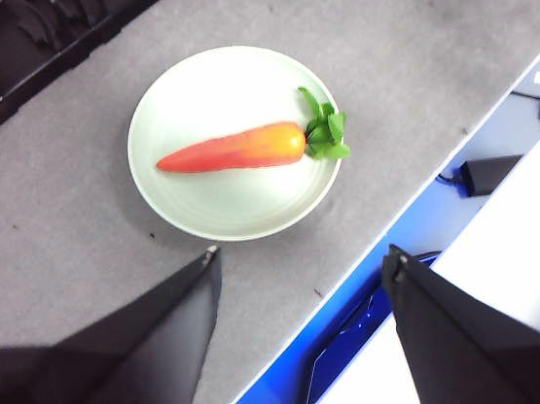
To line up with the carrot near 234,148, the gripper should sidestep left.
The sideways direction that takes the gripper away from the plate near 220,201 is right.
